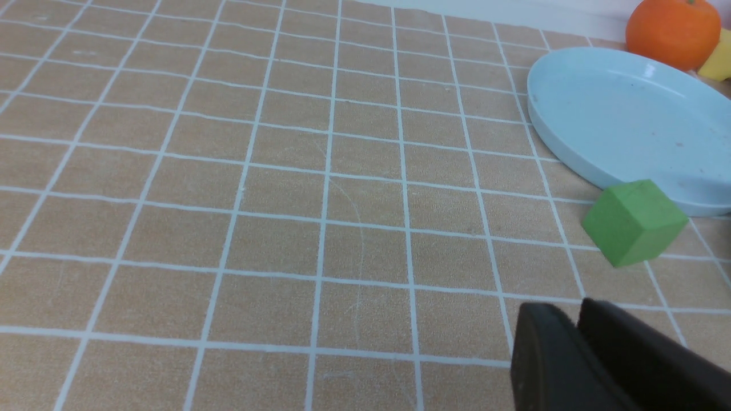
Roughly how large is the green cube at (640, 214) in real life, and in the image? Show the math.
Actual size ≈ 4.7 cm
Endpoints: (602, 252), (663, 192)
Size in the image = √((663 - 602)² + (252 - 192)²) = 86 px
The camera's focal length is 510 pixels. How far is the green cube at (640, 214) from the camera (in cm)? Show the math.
Distance = focal length · actual size / size in the image = 510 · 4.7 / 86 = 27.9 cm
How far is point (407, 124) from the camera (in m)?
0.357
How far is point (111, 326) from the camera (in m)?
0.223
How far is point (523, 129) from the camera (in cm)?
37.7
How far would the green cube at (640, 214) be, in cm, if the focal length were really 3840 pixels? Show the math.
Distance = focal length · actual size / size in the image = 3840 · 4.7 / 86 = 209.9 cm
